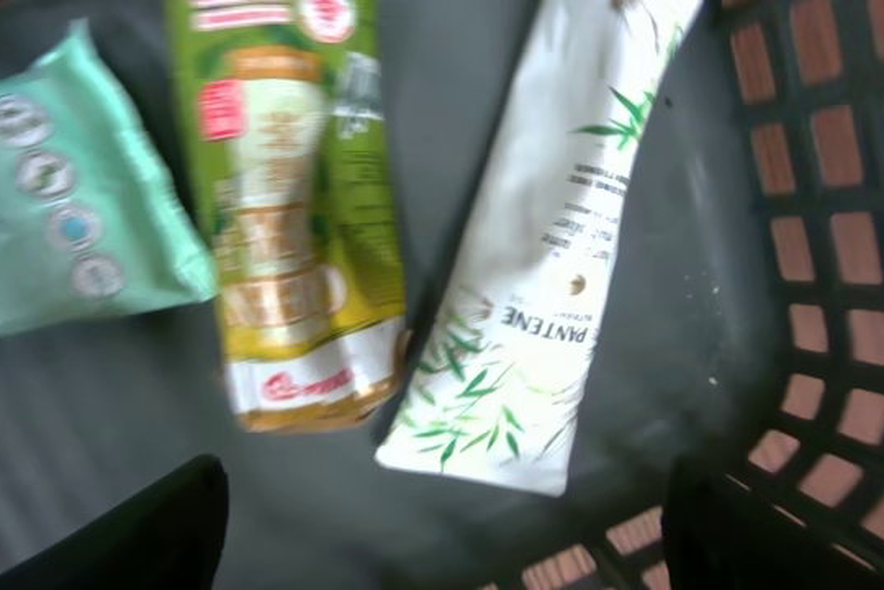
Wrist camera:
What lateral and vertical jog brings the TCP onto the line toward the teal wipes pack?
0.11 meters left / 0.02 meters up

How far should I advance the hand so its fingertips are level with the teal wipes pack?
roughly 0.07 meters

